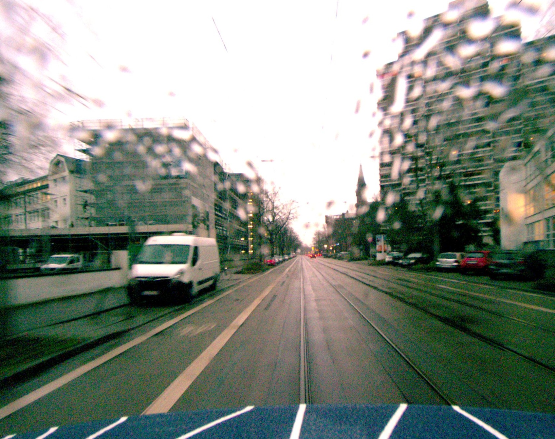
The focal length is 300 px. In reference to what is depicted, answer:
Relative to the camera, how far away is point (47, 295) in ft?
35.7

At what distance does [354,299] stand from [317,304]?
1499 mm

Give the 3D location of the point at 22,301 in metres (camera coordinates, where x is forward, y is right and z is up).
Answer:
(9.95, -8.01, -2.64)

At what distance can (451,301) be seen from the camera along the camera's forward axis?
8833 mm

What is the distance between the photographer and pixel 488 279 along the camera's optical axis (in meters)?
15.1

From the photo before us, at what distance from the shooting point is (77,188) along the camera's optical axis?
189 ft

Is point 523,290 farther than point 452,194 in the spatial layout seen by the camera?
No

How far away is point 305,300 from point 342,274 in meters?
11.5

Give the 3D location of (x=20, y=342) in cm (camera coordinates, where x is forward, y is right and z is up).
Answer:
(627, -516, -251)

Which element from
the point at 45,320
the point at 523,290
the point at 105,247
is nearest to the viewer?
the point at 45,320

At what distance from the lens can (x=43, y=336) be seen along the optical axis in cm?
677

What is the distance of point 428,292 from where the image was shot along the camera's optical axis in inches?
423

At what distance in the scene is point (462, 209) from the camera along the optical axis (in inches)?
1051

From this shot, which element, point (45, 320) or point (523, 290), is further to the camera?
point (523, 290)

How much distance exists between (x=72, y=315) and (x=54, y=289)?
115 inches

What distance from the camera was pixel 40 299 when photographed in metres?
10.6

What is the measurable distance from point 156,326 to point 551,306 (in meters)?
10.9

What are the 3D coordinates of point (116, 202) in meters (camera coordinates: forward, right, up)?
(46.70, -23.33, 2.18)

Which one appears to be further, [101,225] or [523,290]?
[101,225]

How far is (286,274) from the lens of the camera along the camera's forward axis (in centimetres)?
2408

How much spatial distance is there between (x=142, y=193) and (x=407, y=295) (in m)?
46.0

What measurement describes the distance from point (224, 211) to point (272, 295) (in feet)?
179

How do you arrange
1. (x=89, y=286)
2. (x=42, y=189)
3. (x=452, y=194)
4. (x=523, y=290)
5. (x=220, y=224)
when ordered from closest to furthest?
1. (x=523, y=290)
2. (x=89, y=286)
3. (x=452, y=194)
4. (x=220, y=224)
5. (x=42, y=189)
